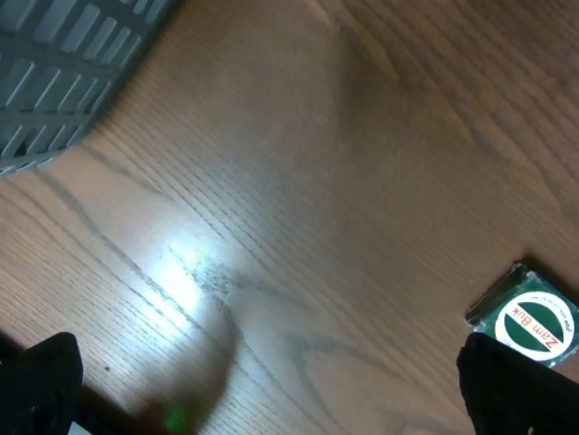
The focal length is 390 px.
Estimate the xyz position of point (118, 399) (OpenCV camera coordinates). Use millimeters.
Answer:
(-159, 169, 351)

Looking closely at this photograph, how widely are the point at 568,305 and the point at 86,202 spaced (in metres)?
0.385

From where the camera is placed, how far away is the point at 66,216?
32.2cm

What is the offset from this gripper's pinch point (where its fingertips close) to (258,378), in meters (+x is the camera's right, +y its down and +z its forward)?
(-0.021, 0.108, 0.249)

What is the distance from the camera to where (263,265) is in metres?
0.326

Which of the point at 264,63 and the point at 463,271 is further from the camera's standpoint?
the point at 463,271

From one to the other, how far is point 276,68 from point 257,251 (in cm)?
14.5

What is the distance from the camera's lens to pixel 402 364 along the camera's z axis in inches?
13.32

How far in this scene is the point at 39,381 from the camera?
80mm

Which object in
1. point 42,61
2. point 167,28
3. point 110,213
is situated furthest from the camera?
point 110,213

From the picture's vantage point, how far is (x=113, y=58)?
24.5cm

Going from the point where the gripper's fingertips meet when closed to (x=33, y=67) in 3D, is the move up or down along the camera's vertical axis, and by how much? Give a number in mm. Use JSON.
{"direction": "up", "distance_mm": 104}

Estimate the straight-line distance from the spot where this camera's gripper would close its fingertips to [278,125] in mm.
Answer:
237

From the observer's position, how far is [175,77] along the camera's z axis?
0.301 metres

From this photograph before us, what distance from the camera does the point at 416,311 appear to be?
0.330 m

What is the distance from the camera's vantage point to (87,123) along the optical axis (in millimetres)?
286

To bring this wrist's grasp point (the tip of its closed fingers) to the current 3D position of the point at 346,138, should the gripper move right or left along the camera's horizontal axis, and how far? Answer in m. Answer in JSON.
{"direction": "right", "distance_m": 0.051}

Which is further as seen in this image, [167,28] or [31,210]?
[31,210]

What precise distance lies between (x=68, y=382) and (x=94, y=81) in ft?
0.695

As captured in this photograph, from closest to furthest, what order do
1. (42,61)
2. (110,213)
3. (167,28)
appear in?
(42,61), (167,28), (110,213)

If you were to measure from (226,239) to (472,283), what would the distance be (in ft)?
0.666

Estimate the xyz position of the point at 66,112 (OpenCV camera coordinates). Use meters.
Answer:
(-0.142, -0.066, 0.239)

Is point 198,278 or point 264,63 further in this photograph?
point 198,278

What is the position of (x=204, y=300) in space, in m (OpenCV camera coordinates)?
(-0.073, 0.071, 0.333)

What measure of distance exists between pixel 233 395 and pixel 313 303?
11.3 centimetres

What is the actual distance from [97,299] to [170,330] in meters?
0.071

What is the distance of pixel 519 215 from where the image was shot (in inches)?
12.38
